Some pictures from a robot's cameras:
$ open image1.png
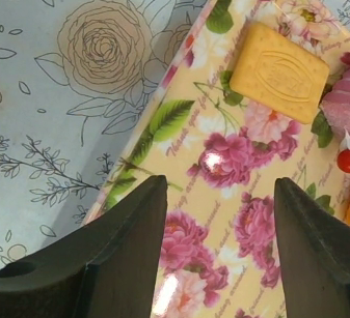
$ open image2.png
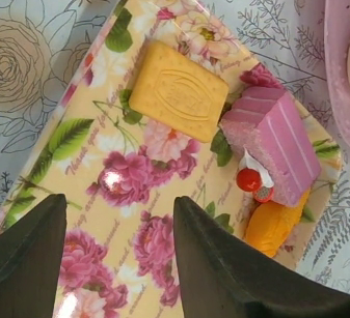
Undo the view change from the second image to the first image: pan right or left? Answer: Right
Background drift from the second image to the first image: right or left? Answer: Right
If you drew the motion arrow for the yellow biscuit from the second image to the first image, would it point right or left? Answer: Right
